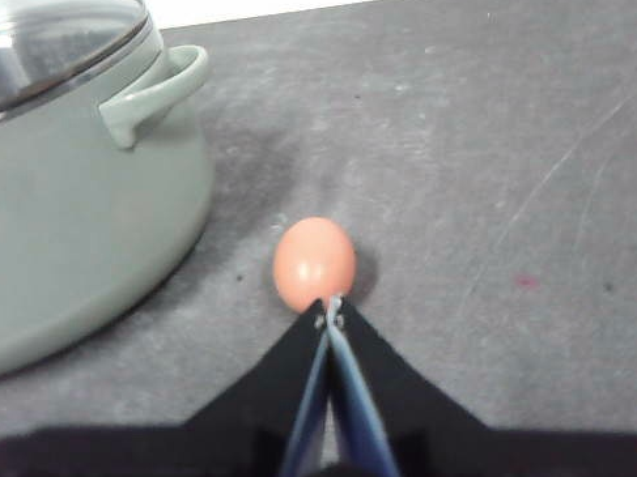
Is the pot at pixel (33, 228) located on the left relative to the gripper in this image? Return a boolean. true
Give the straight-line distance between the egg and the tool tip. A rough figure will do. Answer in a sentence. The gap between the jaw tips and the egg is about 16 centimetres.
